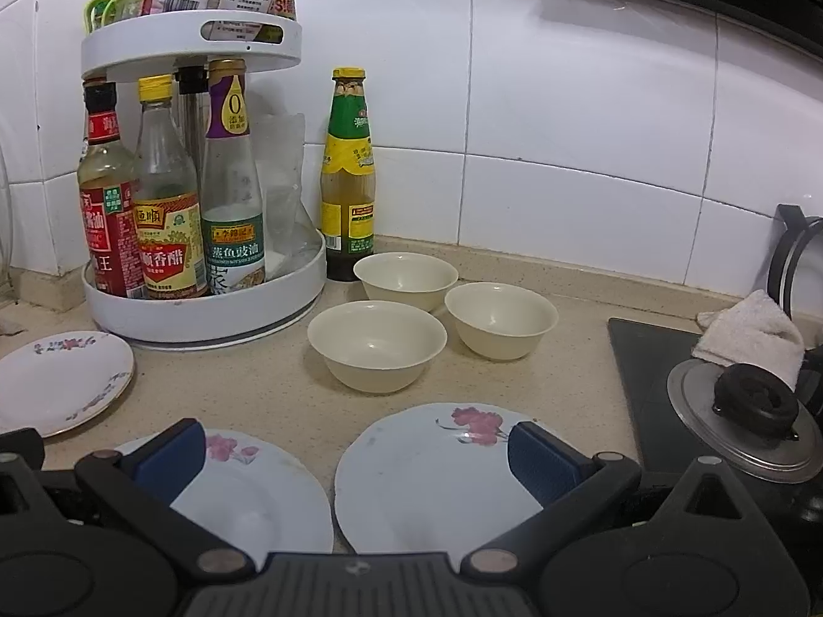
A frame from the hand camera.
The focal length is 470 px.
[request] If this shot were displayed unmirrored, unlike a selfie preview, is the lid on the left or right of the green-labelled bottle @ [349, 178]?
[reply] Right.
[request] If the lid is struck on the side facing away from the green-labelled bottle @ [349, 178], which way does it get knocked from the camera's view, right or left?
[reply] Left.
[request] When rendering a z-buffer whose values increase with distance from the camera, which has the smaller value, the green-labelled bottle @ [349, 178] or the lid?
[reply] The lid.
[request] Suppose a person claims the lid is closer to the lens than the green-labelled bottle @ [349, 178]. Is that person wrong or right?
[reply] Right.
